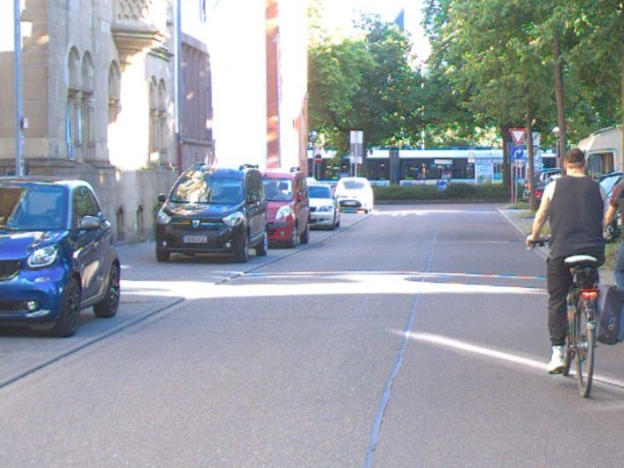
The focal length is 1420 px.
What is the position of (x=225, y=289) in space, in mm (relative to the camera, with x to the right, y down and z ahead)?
(-1216, 748, 20545)

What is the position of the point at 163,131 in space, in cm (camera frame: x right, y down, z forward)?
(-386, -259, 3804)

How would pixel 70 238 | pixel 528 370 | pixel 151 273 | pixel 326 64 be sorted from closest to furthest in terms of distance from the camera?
pixel 528 370, pixel 70 238, pixel 151 273, pixel 326 64

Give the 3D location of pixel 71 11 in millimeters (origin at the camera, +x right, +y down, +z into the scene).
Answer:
(-4585, -4088, 27980)

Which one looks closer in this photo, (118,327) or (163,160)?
(118,327)

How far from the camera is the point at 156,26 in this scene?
105 ft

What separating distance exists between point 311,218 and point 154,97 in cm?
495

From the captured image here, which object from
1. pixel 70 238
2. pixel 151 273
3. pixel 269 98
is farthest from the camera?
pixel 269 98

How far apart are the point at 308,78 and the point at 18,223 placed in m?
59.5

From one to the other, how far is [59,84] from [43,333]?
1248 centimetres

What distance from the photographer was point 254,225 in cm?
2780

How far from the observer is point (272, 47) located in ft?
204

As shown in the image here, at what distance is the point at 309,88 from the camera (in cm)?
7604

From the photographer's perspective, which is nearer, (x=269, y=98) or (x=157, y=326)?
(x=157, y=326)

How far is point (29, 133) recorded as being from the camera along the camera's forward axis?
87.0 feet

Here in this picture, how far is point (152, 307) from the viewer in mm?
17692

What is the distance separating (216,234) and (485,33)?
1535cm

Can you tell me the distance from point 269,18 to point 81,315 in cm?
4789

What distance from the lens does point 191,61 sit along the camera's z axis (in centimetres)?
4189

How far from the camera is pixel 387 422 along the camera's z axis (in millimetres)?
9067

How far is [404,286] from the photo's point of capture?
19280mm

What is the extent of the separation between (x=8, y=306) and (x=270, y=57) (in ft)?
158

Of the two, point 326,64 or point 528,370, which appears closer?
point 528,370
